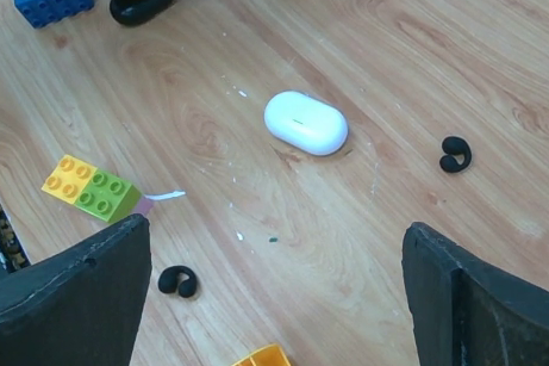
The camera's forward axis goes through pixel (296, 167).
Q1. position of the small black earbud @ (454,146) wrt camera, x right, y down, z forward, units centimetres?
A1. (11.4, -1.6, 36.9)

